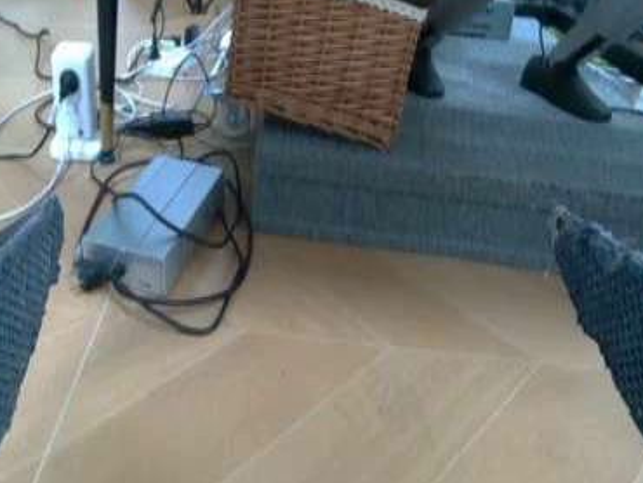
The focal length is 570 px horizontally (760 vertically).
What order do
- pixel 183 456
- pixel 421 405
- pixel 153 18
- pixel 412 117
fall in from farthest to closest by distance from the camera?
pixel 153 18 > pixel 412 117 > pixel 421 405 > pixel 183 456

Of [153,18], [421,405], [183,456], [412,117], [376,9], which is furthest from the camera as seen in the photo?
[153,18]

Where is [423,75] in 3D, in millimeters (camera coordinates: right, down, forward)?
(206, -257, 1182)

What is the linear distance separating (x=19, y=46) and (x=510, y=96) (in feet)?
4.28

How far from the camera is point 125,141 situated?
112.6 cm

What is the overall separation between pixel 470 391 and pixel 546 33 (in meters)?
1.25

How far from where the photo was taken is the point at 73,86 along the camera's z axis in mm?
1003

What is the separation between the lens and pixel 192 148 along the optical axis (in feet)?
3.74

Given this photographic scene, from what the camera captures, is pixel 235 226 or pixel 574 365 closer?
pixel 574 365

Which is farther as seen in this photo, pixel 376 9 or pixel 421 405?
pixel 376 9

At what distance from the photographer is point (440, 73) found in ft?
4.20

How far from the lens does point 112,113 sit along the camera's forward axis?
1019mm

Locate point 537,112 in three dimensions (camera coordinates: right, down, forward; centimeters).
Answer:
(42.2, -19.3, 116.3)

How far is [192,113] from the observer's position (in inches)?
48.55

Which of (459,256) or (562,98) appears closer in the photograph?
(459,256)

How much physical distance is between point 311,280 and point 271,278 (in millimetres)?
61

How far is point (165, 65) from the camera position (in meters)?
1.44

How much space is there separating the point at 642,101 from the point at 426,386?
89.6cm

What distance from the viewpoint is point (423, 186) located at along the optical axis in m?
0.92

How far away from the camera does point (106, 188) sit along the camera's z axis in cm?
97.4

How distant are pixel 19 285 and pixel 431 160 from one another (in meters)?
0.88

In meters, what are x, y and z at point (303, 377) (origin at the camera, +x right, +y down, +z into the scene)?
(-0.024, 0.127, 0.714)

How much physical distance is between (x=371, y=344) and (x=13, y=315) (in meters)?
0.70
